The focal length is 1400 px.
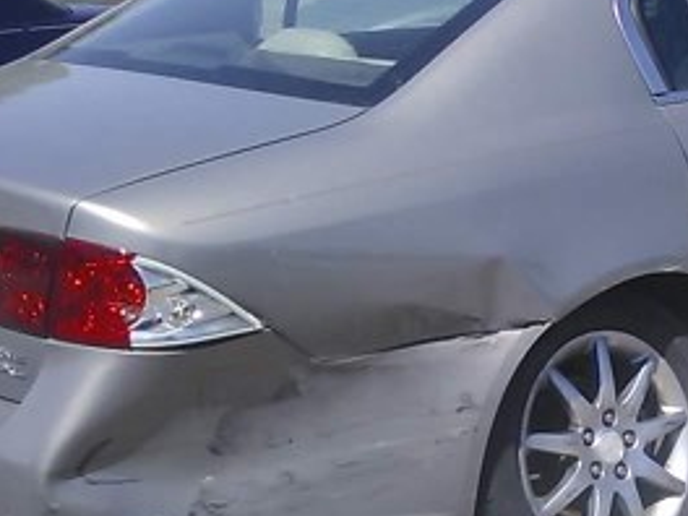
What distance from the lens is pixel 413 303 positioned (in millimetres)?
2688

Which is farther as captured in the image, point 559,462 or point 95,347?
point 559,462

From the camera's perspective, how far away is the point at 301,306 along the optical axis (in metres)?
2.59

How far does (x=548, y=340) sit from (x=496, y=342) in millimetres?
187

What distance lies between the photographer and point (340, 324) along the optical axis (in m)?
2.63

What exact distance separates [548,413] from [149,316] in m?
0.95

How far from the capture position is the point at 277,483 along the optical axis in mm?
2623

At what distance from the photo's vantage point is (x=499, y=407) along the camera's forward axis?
284 cm

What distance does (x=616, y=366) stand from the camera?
3093 millimetres

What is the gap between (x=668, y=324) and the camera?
316cm

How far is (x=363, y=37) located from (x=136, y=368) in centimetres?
109

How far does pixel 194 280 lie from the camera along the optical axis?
252 cm

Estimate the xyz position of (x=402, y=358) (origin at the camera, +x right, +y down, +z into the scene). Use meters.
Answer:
(0.11, 0.19, 2.69)

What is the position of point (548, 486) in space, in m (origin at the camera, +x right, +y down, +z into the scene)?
(0.45, 0.50, 3.05)

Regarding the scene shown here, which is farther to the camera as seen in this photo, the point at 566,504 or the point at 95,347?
the point at 566,504

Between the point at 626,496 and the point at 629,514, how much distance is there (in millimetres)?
44

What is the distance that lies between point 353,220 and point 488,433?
0.52 metres

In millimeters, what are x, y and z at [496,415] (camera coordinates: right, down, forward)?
(310, 322, 2843)

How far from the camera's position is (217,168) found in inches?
104

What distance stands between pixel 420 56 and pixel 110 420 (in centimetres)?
102
